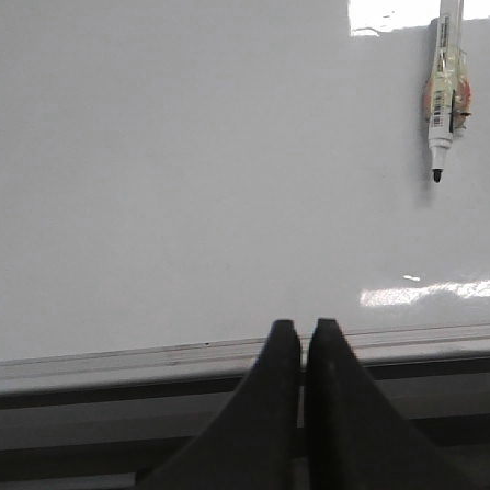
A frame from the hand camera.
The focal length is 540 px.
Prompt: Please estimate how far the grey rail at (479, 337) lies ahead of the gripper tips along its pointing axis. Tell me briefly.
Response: Around 0.175 m forward.

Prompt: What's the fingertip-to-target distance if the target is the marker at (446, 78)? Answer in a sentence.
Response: I'd put it at 0.263 m.

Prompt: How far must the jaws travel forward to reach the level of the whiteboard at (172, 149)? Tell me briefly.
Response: Something like 0.252 m.

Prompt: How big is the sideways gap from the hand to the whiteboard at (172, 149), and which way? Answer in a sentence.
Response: My estimate is 0.083 m left.

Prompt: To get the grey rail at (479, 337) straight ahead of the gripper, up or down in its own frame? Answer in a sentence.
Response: Go down.

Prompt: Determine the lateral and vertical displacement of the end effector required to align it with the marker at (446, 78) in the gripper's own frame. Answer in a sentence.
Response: Move 0.092 m right and 0.027 m up.

